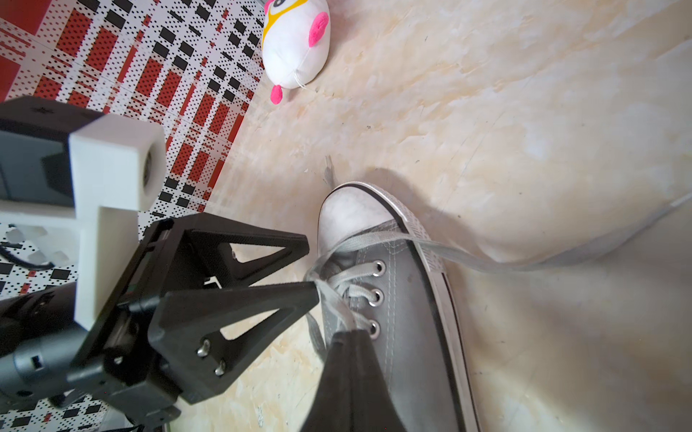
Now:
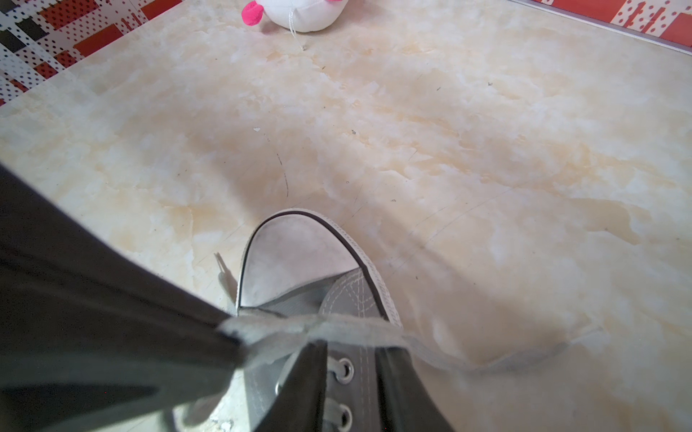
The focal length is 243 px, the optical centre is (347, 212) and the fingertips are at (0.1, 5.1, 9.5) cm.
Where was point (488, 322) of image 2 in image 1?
[548, 222]
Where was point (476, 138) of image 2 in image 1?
[477, 55]
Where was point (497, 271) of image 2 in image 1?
[543, 168]
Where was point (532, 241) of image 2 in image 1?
[577, 114]
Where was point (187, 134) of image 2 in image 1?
[271, 201]
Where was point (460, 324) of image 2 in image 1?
[518, 238]
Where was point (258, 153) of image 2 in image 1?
[312, 186]
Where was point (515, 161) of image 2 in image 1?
[528, 45]
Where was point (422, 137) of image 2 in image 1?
[425, 91]
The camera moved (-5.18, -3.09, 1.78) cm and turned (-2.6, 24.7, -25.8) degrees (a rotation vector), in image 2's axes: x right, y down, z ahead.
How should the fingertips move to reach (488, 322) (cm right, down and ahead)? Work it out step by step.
In image 1: (548, 222)
Lens distortion: small
Corrected for the turn = (548, 222) rotated by (2.6, -24.7, 25.8) degrees = (398, 259)
Disparity in x = 398 - 488 = -90 px
Pixels from centre = 398 - 347 = 51 px
Depth = (focal length * move right - pixels from centre * move ahead) / disparity = (243 * (-5.18) - 51 * 1.78) / (-90) = (-1258.74 - 90.78) / (-90) = -1349.52 / (-90) = 15.0 cm
Right of the camera: about 8.7 cm
Down from the camera: about 6.3 cm
From the fingertips = (right, down, depth) - fingertips = (8.7, 6.3, 15.0) - (0.1, 5.1, 9.5) = (8.6, 1.2, 5.5) cm
Is that point where the fingertips would close? no
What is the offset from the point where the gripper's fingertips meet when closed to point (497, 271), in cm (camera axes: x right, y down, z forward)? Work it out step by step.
In image 1: (543, 168)
Lens distortion: small
Corrected for the turn = (543, 168) rotated by (2.6, -24.7, 25.8) degrees = (413, 218)
Disparity in x = 413 - 497 = -84 px
Pixels from centre = 413 - 347 = 66 px
Depth = (focal length * move right - pixels from centre * move ahead) / disparity = (243 * (-5.18) - 66 * 1.78) / (-84) = (-1258.74 - 117.48) / (-84) = -1376.22 / (-84) = 16.4 cm
Right of the camera: about 10.1 cm
Down from the camera: about 3.8 cm
From the fingertips = (right, down, depth) - fingertips = (10.1, 3.8, 16.4) - (0.1, 5.1, 9.5) = (10.0, -1.3, 6.9) cm
Is that point where the fingertips would close? no
